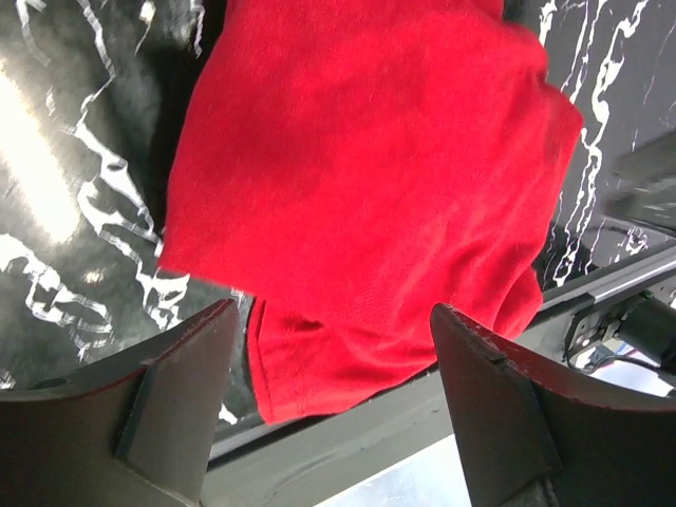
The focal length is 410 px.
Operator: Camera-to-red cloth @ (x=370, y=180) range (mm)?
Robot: 193 millimetres.
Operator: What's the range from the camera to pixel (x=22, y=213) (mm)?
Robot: 176 millimetres, roughly.
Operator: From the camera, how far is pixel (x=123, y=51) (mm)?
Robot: That's 164 millimetres.
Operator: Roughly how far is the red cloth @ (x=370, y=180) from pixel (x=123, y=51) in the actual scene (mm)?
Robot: It's about 115 millimetres.
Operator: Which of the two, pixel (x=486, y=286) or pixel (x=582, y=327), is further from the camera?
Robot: pixel (x=582, y=327)
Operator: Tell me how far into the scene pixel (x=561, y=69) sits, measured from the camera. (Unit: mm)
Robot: I'd say 271 millimetres.
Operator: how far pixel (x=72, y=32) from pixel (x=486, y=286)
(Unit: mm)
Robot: About 241 millimetres apart.
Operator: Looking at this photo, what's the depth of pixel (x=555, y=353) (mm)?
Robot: 475 millimetres.
